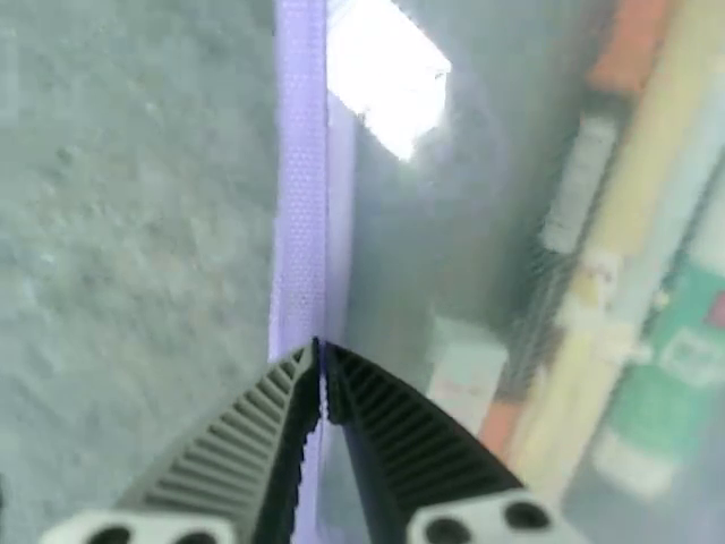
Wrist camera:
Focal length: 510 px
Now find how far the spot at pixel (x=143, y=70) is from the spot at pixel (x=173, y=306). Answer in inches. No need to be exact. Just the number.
2

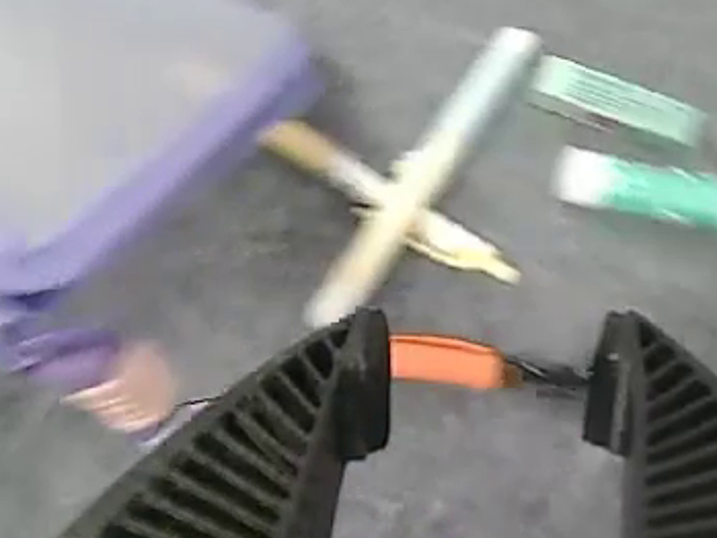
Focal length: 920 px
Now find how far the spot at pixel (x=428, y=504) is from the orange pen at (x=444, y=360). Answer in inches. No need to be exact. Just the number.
2

